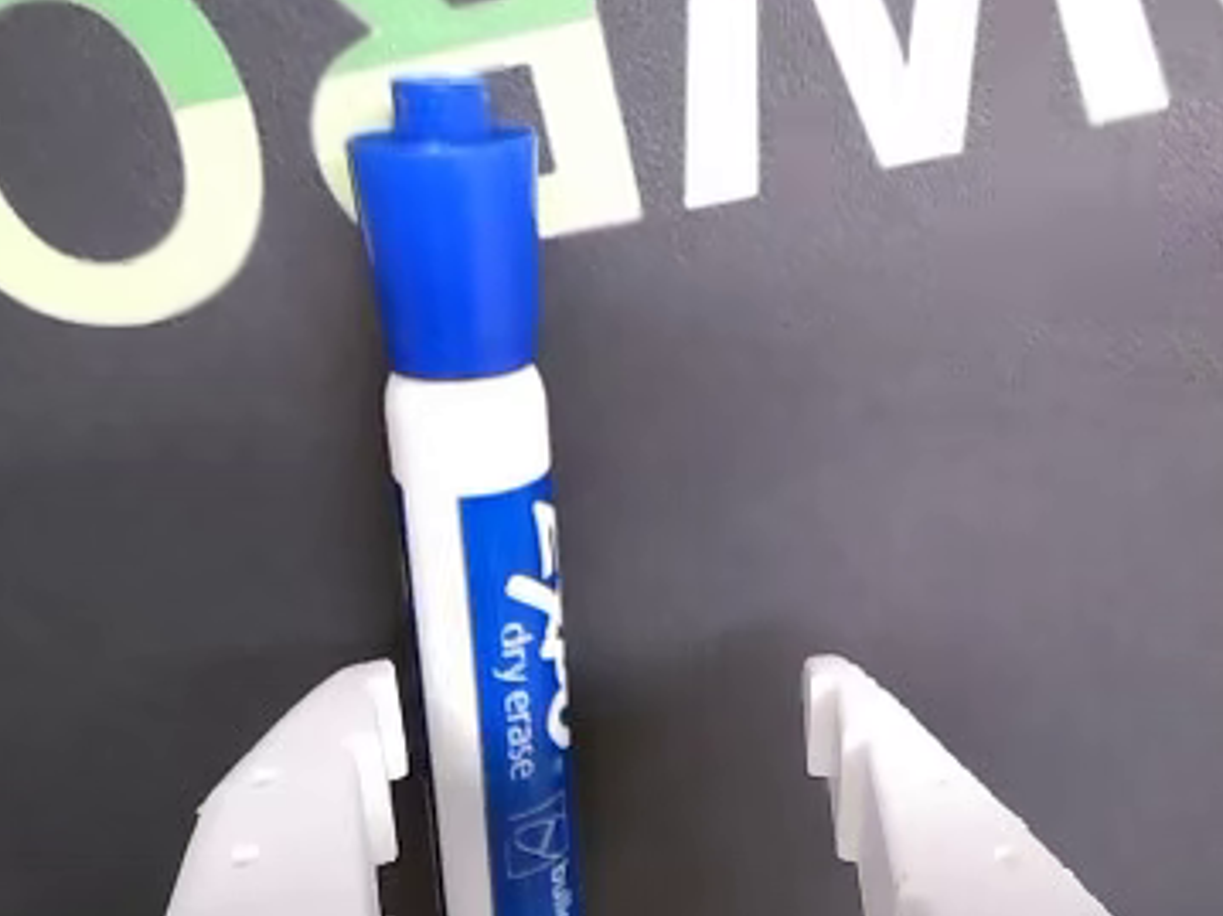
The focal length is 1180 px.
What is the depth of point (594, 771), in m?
0.154
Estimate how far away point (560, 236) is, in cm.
12.8
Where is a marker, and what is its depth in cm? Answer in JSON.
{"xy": [444, 182], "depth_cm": 11.1}
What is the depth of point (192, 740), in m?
0.154
